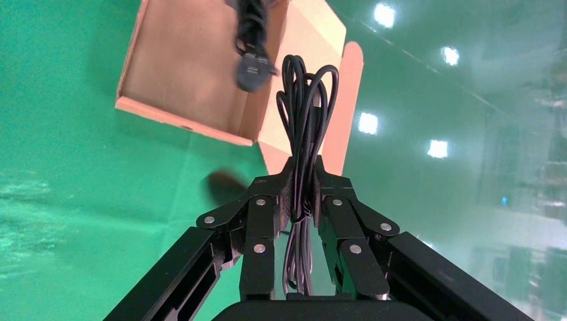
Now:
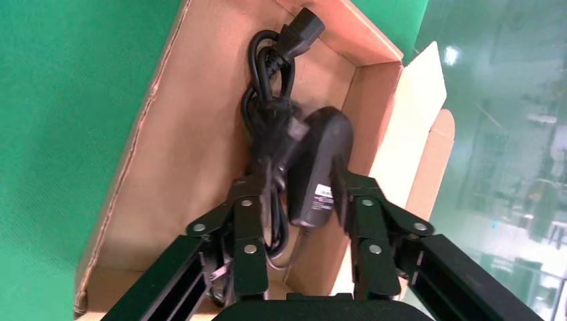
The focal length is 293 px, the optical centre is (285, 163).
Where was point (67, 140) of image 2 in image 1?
[105, 29]
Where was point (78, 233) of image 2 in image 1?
[111, 75]
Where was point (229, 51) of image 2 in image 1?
out of view
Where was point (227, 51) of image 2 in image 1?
out of view
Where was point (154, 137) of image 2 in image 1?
[145, 31]
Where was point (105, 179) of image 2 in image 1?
[123, 50]
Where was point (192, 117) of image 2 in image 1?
[164, 23]
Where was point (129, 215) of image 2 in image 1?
[135, 69]
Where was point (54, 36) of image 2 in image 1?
out of view
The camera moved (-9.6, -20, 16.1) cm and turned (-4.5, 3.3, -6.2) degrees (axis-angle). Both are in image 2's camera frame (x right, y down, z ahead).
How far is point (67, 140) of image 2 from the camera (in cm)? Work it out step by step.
In image 1: (105, 29)
Lens distortion: small
Corrected for the turn = (105, 29) rotated by (4.5, -3.3, 6.2) degrees = (91, -27)
Disparity in y = -27 - 140 = -167 px
Pixels from centre = -27 - 163 = -190 px
Depth = (focal length × move down - pixels from centre × move ahead) / disparity = (293 × (-20) - (-190) × 16.1) / (-167) = (-5860 - (-3059)) / (-167) = -2801 / (-167) = 16.8 cm
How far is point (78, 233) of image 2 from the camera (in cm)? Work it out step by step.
In image 1: (111, 75)
Lens distortion: small
Corrected for the turn = (111, 75) rotated by (4.5, -3.3, 6.2) degrees = (94, 25)
Disparity in y = 25 - 233 = -208 px
Pixels from centre = 25 - 163 = -138 px
Depth = (focal length × move down - pixels from centre × move ahead) / disparity = (293 × (-20) - (-138) × 16.1) / (-208) = (-5860 - (-2221.8)) / (-208) = -3638.2 / (-208) = 17.5 cm
